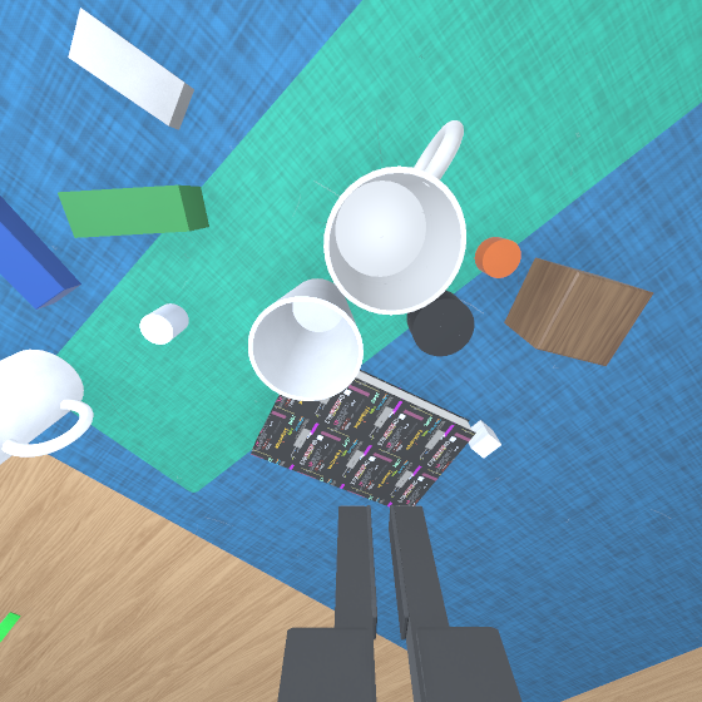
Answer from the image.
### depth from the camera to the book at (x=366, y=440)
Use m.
0.343 m, roughly.

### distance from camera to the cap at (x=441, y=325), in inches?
Around 11.0 in.

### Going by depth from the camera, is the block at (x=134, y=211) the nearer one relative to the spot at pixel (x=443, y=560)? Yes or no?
yes

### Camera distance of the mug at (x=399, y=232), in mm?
Roughly 276 mm.

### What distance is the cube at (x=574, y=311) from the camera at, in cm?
Depth: 24.5 cm.

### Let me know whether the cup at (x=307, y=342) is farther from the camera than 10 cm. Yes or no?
yes

